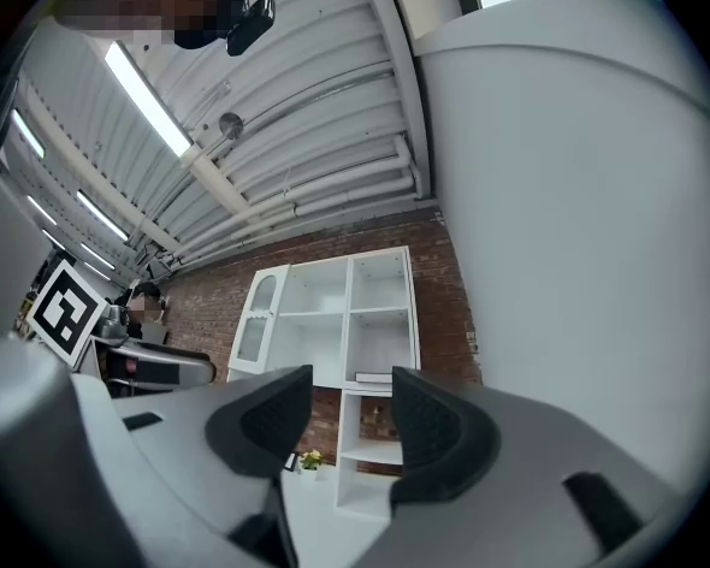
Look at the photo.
Looking through the camera, the point at column 324, row 297 is about 1.20 meters away.
The z-distance from the camera to the book at pixel column 376, row 378 is 0.62 meters.
Measured point to point, the book at pixel column 376, row 378 and the point at column 291, row 274 are 0.78 meters apart.
The point at column 184, row 265 and the point at column 303, row 136 differ in depth, and the closer of them is the point at column 303, row 136.
